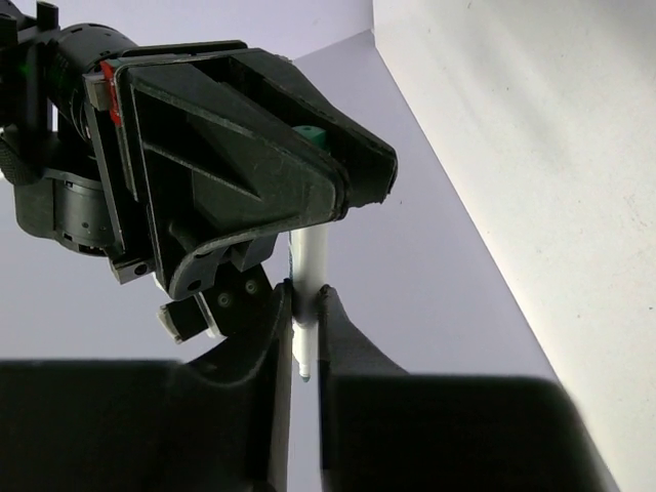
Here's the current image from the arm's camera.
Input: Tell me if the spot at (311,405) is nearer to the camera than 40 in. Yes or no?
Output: yes
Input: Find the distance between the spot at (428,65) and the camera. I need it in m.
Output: ~0.572 m
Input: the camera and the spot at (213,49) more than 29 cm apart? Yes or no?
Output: no
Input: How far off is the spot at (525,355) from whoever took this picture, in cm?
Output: ~57.2 cm
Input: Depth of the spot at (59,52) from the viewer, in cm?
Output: ~19.6 cm
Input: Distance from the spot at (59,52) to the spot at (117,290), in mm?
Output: ~534 mm
